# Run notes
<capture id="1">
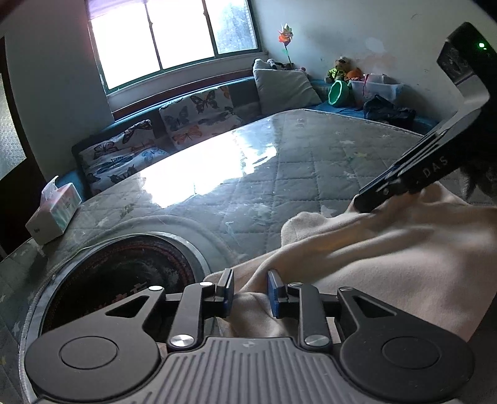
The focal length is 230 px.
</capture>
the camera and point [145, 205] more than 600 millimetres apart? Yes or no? No.
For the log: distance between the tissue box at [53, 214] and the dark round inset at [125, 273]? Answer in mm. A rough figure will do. 230
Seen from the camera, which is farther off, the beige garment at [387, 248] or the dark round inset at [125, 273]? dark round inset
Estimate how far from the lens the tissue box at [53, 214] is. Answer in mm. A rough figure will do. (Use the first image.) 298
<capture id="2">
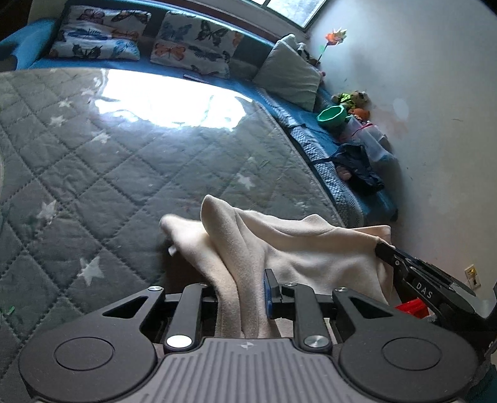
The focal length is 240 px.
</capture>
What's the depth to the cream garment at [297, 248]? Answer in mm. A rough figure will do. 224
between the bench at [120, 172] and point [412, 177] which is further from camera point [412, 177]
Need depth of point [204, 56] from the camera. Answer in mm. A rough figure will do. 1419
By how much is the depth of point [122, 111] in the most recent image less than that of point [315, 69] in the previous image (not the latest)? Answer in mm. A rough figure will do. 1807
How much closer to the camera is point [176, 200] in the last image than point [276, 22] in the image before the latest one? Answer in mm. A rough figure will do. 1804
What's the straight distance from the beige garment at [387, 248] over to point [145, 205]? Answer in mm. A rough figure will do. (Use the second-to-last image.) 326
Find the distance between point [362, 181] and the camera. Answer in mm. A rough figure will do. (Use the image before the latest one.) 273
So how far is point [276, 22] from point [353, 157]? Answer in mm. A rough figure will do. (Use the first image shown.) 2866
